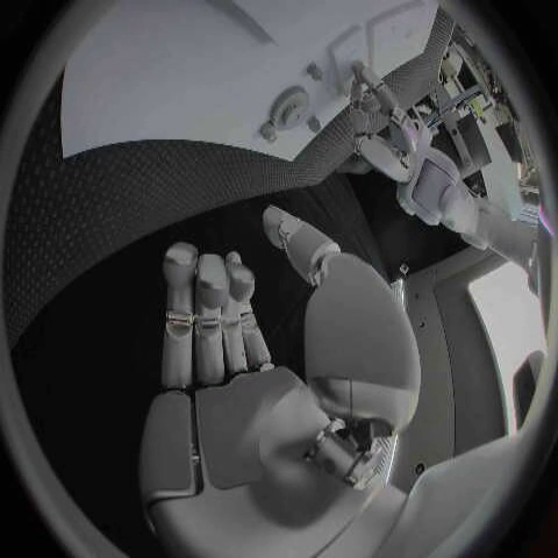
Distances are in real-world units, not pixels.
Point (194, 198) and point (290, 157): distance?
22.2cm
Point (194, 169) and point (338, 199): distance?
201.1cm
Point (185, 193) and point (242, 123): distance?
11.5cm
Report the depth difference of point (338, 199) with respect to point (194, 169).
164.1cm
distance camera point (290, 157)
31.6cm
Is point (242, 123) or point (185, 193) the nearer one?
point (242, 123)
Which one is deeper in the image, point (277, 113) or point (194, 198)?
point (194, 198)
